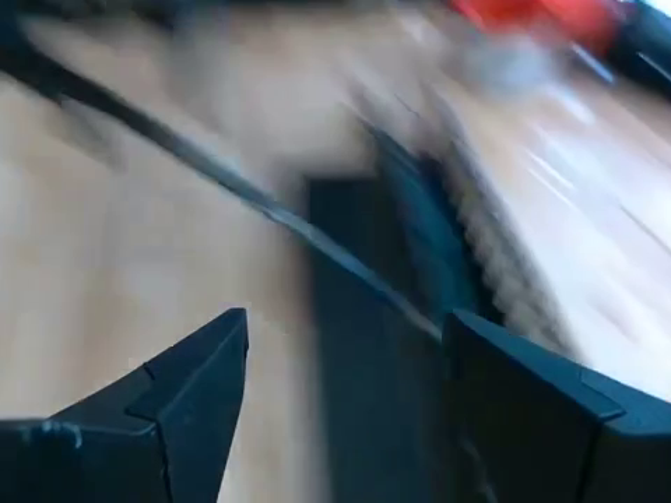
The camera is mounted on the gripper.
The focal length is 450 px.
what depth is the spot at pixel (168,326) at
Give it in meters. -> about 0.24 meters
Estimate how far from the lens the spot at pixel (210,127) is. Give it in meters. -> about 0.37 meters
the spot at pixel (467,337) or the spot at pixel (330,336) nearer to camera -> the spot at pixel (467,337)
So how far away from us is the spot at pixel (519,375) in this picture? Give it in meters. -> about 0.08 meters
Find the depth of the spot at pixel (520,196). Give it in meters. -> about 0.33 meters
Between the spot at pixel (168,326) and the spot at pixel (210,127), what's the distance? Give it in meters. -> about 0.20 meters
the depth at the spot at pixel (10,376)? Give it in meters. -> about 0.21 meters
